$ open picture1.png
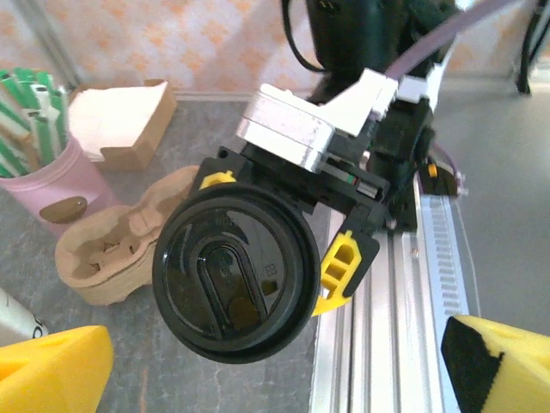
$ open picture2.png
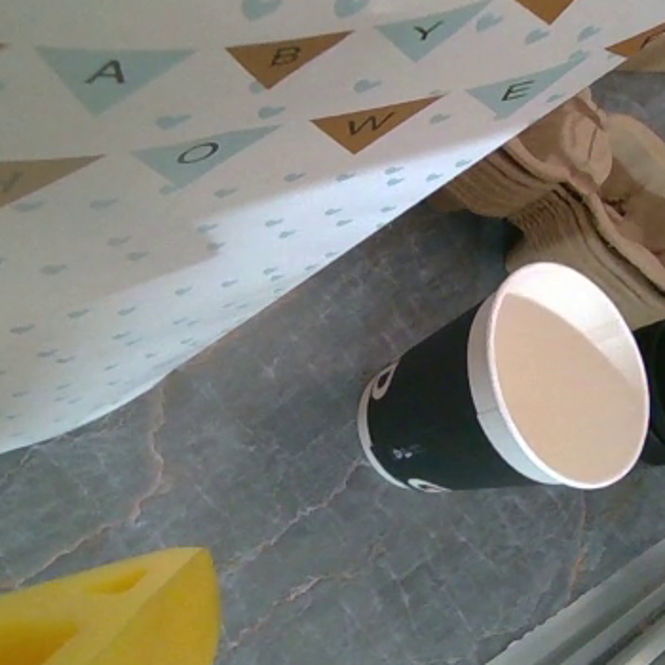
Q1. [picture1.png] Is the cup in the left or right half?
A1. left

